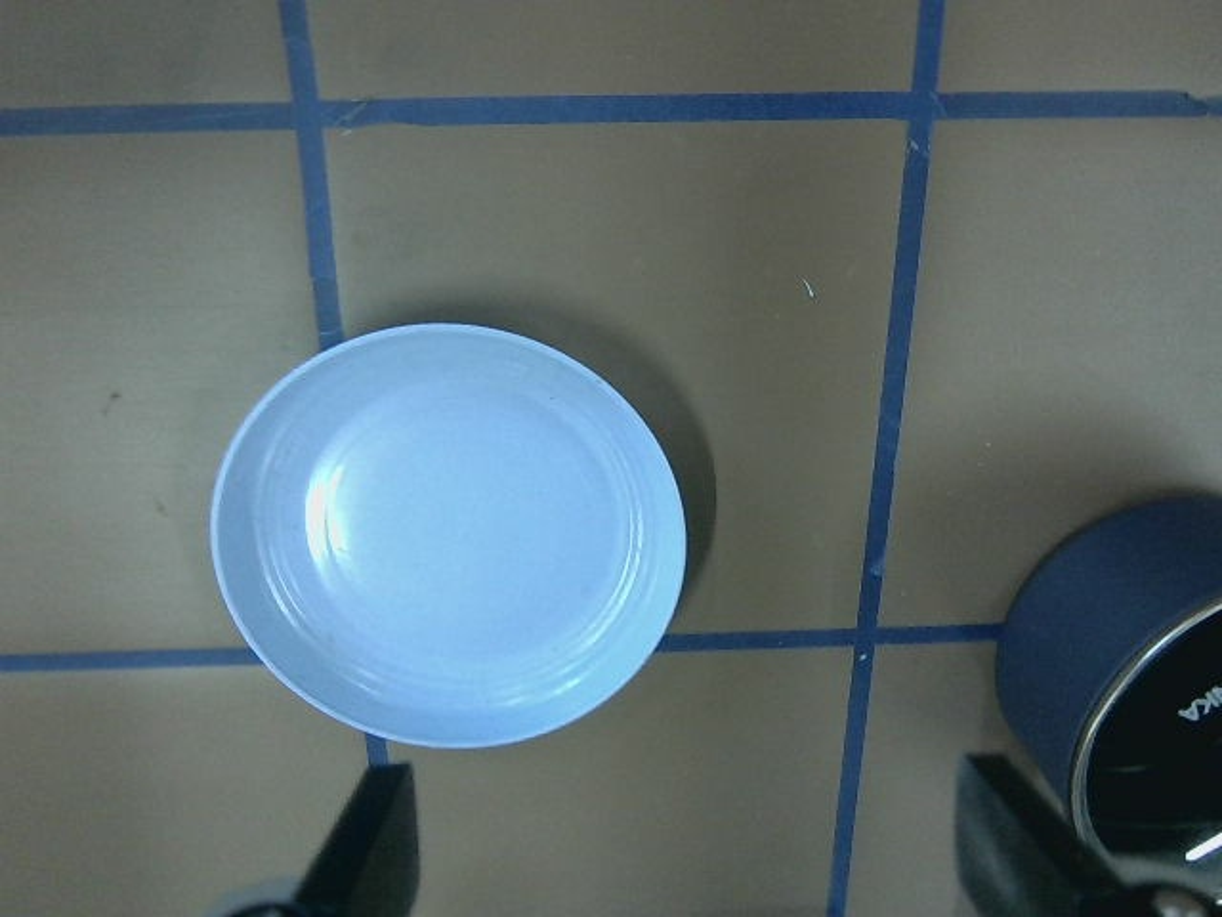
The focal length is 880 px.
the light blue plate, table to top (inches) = 0.8
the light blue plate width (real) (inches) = 8.0
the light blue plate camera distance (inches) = 15.8
